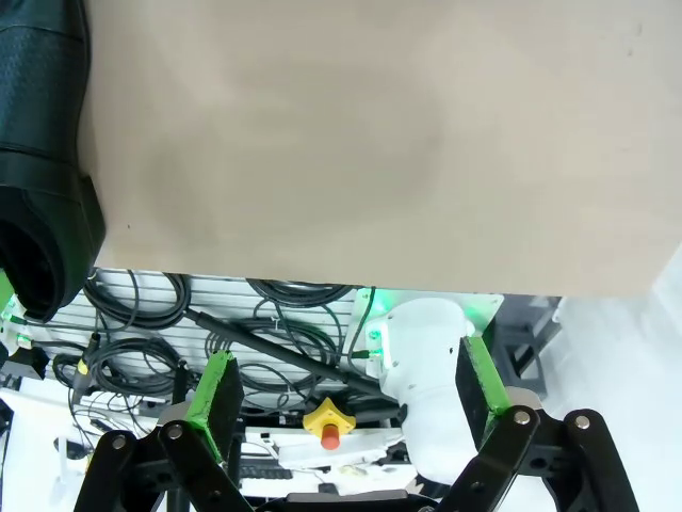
What distance separates the spot at x=283, y=56 from the camera?
0.211 metres.
What distance separates the spot at x=546, y=469 from the camera?
0.086 metres.
What distance separates the spot at x=308, y=275 from the camera?
0.340 metres.
What distance separates the spot at x=165, y=96 from the camera?
0.221 metres.
